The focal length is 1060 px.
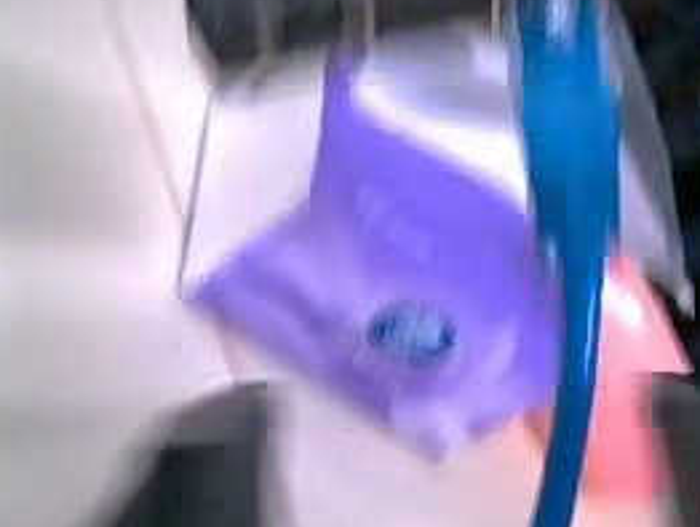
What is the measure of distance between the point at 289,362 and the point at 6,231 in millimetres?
97

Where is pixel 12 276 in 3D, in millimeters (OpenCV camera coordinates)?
(-90, 4, 282)

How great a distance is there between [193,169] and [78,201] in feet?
0.193

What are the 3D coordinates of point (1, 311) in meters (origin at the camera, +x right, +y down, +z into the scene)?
(-0.090, 0.013, 0.272)

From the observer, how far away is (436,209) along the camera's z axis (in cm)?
32.5

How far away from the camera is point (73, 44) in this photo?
36.0cm

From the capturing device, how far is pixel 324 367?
1.080 ft

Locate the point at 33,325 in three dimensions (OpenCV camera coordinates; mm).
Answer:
(-84, 16, 278)

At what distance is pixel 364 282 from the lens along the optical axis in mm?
315

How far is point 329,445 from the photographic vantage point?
1.140ft

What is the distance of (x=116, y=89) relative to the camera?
365mm

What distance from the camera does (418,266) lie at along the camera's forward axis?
0.320m

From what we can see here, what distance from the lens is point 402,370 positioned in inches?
12.89

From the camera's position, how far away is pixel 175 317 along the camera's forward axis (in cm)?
32.2
